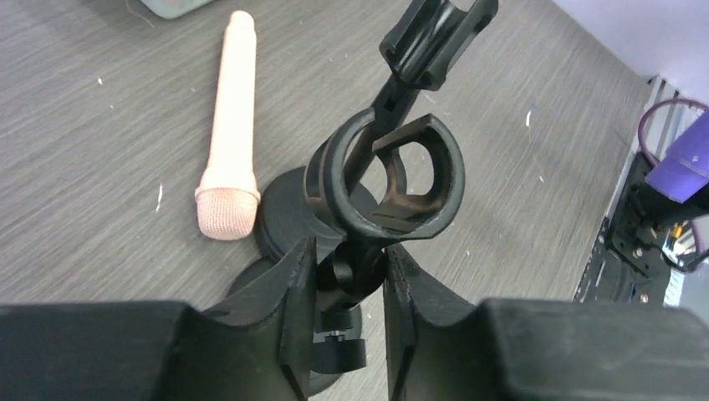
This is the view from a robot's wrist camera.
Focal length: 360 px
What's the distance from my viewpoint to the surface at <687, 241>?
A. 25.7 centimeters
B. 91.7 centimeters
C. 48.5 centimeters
C
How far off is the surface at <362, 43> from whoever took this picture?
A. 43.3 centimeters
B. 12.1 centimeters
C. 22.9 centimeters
A
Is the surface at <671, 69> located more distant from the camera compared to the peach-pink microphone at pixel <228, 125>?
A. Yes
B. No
A
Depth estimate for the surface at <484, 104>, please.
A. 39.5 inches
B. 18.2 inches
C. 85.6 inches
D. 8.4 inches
B
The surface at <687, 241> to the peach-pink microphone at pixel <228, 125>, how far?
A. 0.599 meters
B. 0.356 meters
A
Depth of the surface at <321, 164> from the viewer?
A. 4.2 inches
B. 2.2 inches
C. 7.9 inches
A
